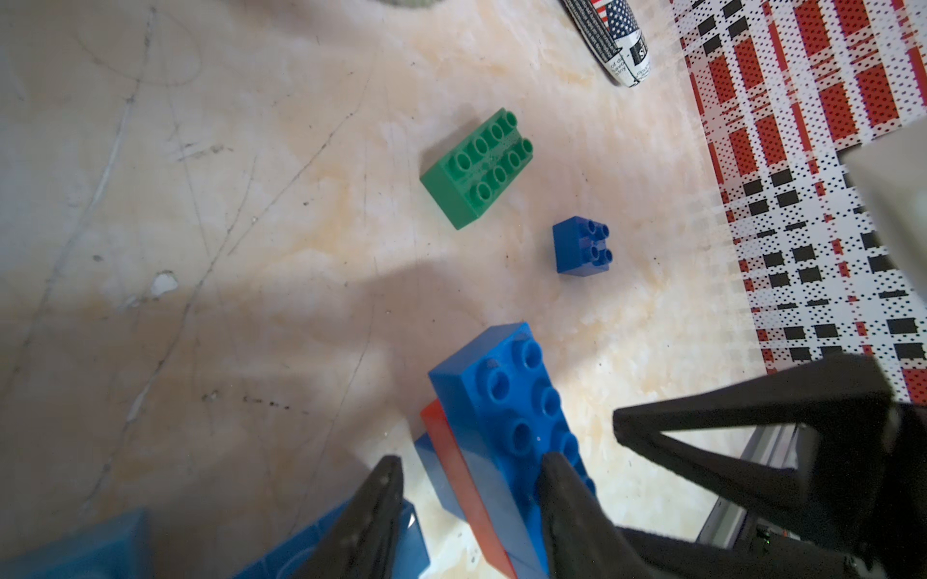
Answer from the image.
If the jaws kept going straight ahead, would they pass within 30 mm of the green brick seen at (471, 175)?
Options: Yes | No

No

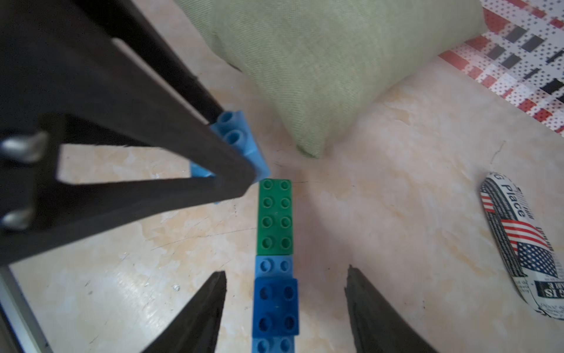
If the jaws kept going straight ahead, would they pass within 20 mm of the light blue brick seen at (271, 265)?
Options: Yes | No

No

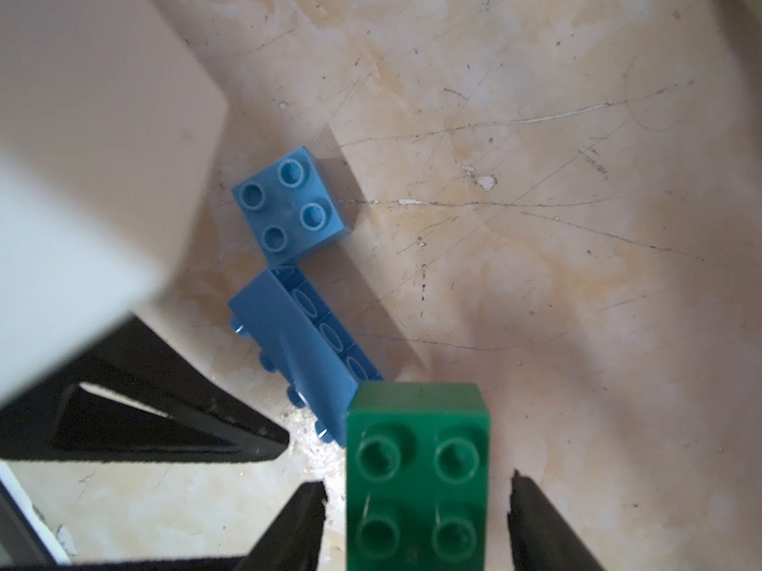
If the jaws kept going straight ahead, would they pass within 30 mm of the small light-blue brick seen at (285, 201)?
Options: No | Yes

No

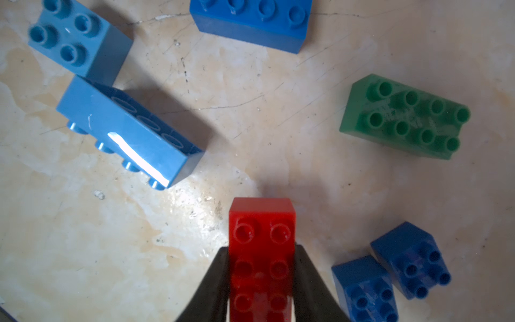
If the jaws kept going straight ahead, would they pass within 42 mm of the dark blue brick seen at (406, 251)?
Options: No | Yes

No

